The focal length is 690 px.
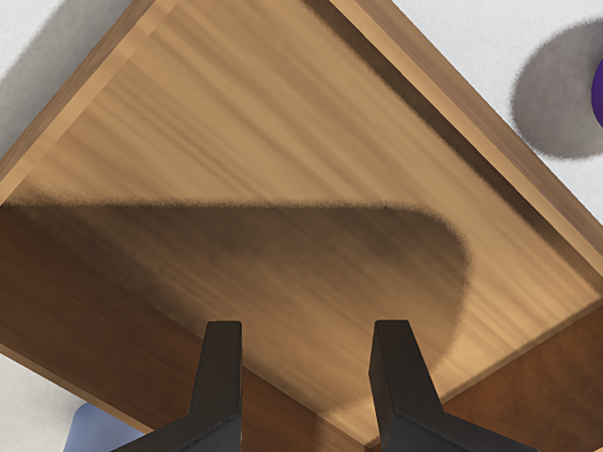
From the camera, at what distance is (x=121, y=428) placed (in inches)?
7.01

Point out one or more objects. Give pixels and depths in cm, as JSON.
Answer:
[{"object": "tray", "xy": [301, 237], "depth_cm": 15.2}]

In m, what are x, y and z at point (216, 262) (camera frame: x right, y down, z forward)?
(-0.019, 0.008, 0.156)

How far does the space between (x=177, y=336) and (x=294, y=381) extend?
0.115ft

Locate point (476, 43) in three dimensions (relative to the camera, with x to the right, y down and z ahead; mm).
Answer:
(33, -35, 132)

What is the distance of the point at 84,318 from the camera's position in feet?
0.469

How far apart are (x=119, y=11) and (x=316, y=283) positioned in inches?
2.88

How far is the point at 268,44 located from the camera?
127 mm

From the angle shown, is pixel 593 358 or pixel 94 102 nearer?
pixel 94 102

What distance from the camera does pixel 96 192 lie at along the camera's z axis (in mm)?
144

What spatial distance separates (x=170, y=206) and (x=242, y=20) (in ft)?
0.143

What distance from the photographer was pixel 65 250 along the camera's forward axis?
152 millimetres

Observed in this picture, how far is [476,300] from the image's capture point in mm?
165

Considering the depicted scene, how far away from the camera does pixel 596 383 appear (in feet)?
0.509

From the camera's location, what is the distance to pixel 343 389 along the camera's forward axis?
181 millimetres

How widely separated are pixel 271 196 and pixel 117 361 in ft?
0.155
